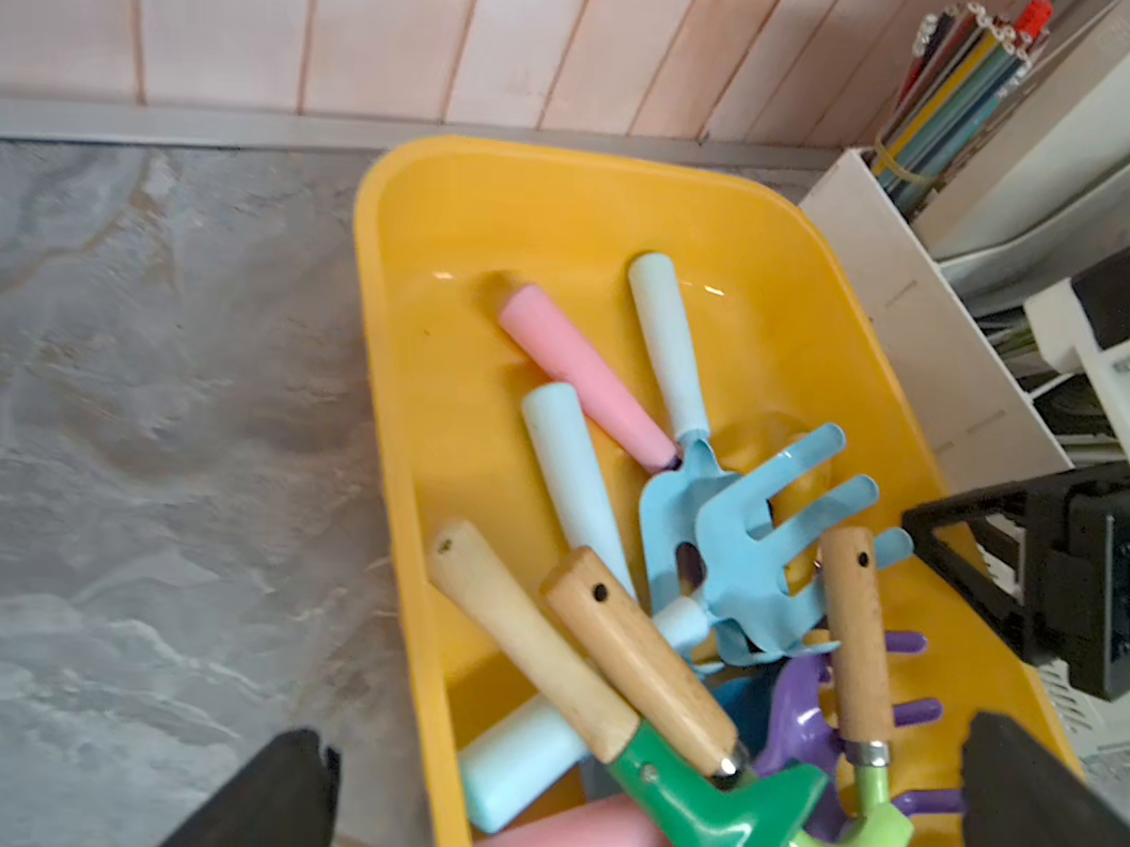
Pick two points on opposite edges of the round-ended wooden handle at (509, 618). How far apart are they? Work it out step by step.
True size ≈ 8.6 cm
Opposite edges: (437, 534), (623, 751)
Size in the image = √((623 − 437)² + (751 − 534)²) = 286 px
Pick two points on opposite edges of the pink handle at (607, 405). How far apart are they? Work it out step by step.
True size ≈ 9.7 cm
Opposite edges: (512, 296), (663, 469)
Size in the image = √((663 − 512)² + (469 − 296)²) = 230 px
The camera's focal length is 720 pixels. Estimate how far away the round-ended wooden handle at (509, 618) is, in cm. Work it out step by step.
Depth = focal length × true size / size in the image = 720 × 8.6 / 286 = 21.7 cm
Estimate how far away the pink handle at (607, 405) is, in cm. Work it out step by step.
Depth = focal length × true size / size in the image = 720 × 9.7 / 230 = 30.4 cm
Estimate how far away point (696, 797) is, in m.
0.222
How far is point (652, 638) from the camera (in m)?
0.233
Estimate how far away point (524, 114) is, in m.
0.441
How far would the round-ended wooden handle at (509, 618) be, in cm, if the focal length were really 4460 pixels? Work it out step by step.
Depth = focal length × true size / size in the image = 4460 × 8.6 / 286 = 134.1 cm
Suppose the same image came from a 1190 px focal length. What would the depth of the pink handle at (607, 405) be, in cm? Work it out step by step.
Depth = focal length × true size / size in the image = 1190 × 9.7 / 230 = 50.2 cm
